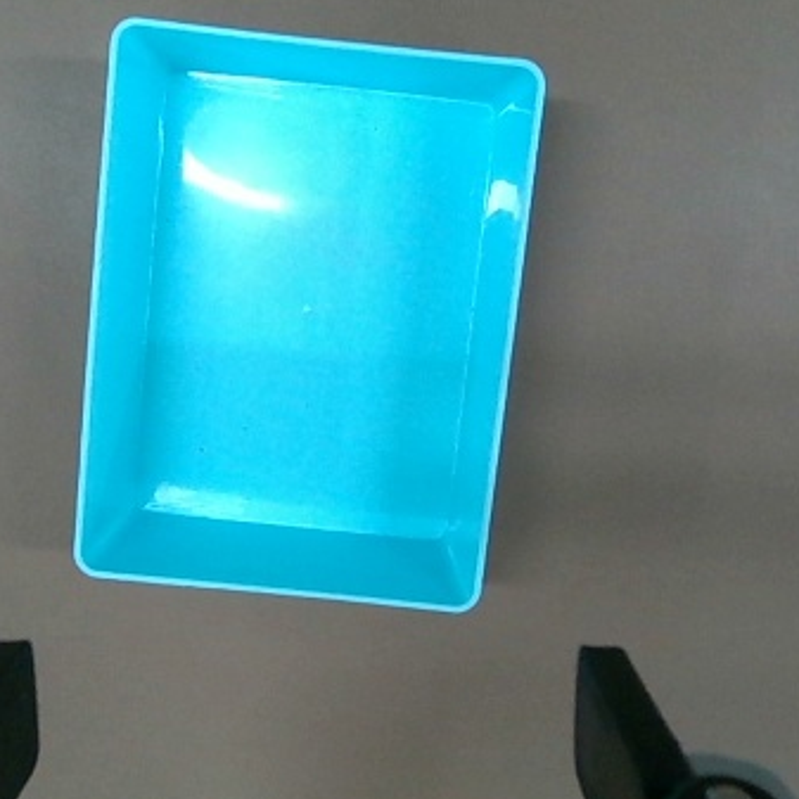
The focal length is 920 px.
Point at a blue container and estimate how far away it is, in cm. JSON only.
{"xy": [316, 200], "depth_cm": 61.3}
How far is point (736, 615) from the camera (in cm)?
65.3
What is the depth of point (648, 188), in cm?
61.6
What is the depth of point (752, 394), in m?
0.63
